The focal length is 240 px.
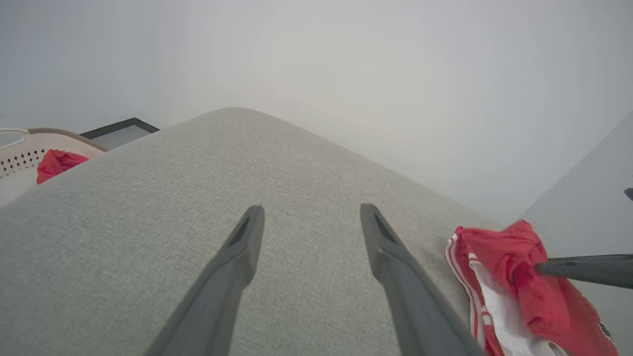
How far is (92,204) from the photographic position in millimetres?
226

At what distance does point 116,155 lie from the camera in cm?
28.9

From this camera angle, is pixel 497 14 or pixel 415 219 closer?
pixel 415 219

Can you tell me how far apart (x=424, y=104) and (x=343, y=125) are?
0.23m

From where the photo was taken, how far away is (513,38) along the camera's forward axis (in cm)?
53.7

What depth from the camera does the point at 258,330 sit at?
0.618 feet

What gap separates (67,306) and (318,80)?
26.18 inches

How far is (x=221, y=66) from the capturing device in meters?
0.74

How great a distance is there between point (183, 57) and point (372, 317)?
0.87 m

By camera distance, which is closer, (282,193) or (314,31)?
(282,193)

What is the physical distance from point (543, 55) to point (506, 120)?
0.17m

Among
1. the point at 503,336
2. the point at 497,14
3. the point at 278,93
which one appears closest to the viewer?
the point at 503,336

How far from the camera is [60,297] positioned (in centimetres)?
16.6

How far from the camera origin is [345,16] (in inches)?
23.50

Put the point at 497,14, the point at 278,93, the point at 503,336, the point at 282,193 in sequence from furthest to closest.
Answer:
the point at 278,93 → the point at 497,14 → the point at 282,193 → the point at 503,336

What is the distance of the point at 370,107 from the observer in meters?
0.69

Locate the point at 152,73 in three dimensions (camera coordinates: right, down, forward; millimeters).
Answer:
(-565, -337, 824)

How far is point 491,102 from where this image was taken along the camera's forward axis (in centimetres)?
61.3

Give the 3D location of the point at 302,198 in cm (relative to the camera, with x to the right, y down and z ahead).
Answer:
(-1.6, 3.4, 30.2)

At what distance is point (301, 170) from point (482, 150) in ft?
1.93

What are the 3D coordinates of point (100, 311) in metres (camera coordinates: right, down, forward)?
(-0.155, 0.102, 0.166)

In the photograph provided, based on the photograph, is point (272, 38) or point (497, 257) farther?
point (272, 38)

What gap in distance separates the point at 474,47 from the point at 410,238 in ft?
1.75
